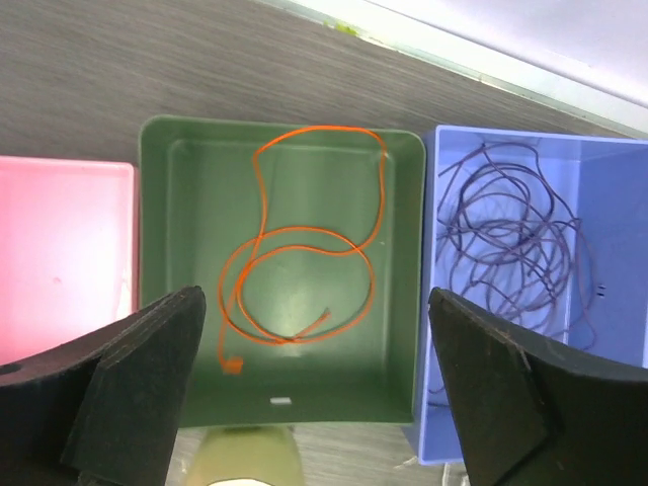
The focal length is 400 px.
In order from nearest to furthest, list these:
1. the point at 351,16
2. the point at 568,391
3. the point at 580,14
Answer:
the point at 568,391 < the point at 580,14 < the point at 351,16

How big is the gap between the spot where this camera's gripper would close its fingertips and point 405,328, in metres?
0.160

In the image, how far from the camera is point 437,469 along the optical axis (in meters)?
0.346

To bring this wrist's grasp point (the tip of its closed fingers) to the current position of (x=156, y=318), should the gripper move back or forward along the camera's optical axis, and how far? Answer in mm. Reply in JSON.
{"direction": "back", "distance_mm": 42}

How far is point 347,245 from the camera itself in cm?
32.1

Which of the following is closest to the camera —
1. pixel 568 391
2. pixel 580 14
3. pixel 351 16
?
pixel 568 391

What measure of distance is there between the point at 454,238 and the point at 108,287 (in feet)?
0.898

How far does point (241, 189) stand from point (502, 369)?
25.1 cm

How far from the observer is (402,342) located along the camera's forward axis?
0.294 metres

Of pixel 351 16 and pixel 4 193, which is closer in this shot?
pixel 4 193

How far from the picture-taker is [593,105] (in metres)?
0.347

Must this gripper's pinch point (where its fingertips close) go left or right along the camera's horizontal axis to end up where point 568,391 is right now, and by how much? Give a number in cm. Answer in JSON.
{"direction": "right", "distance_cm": 4.5}

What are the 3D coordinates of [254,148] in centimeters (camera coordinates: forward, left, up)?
(30.6, 5.4, 7.4)

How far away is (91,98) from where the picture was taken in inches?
11.44

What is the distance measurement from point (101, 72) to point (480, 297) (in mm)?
345

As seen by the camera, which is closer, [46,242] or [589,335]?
[46,242]

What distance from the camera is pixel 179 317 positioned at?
12.3cm

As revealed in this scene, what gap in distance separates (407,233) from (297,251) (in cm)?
8.7

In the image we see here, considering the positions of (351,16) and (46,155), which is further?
(351,16)

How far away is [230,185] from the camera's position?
306 millimetres

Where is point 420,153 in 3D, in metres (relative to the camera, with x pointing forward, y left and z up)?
(0.267, -0.064, 0.062)

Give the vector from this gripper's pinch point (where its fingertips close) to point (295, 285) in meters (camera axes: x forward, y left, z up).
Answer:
(0.168, 0.020, -0.014)

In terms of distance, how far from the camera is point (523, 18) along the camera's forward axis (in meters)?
0.296

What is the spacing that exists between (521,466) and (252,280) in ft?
0.826

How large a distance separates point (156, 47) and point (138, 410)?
28.6 cm

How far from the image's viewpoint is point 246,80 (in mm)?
303

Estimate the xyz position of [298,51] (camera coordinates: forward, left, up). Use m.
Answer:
(0.308, 0.021, 0.151)
